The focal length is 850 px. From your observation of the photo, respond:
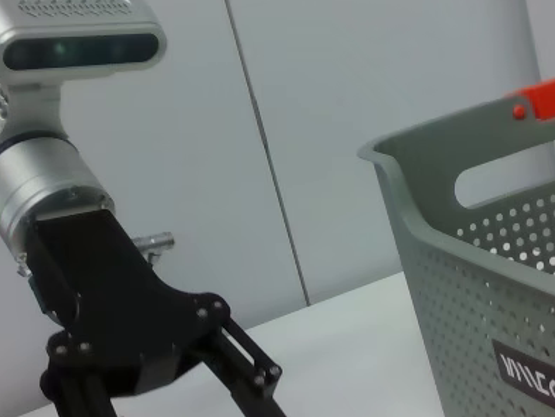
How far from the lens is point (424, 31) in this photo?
856 mm

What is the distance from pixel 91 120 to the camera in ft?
2.541

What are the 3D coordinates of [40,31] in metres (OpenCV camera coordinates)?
(-0.120, -0.090, 0.429)

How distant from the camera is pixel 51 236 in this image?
442mm

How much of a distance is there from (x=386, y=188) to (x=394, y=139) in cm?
6.4

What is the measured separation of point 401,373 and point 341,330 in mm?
120

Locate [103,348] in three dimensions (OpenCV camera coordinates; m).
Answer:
(-0.081, 0.065, 0.400)

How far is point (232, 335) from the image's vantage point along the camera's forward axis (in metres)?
0.444

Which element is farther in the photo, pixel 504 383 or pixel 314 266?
pixel 314 266

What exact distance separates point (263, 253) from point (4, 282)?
0.810 feet

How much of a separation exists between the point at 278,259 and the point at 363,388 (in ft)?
0.777

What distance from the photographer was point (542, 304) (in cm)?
35.6

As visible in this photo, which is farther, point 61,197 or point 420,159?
point 420,159

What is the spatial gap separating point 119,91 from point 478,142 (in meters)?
0.356

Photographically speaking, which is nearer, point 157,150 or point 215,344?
point 215,344

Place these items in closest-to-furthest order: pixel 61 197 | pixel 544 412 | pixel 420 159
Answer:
pixel 544 412
pixel 61 197
pixel 420 159

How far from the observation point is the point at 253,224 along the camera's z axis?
33.22 inches

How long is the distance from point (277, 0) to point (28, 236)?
433 mm

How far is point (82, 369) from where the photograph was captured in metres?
0.394

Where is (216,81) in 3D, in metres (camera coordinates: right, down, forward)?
(-0.057, -0.120, 0.804)

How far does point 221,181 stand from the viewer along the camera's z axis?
0.825 meters

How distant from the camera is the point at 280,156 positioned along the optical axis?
838 mm

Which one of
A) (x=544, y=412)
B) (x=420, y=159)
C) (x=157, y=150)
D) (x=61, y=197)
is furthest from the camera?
(x=157, y=150)
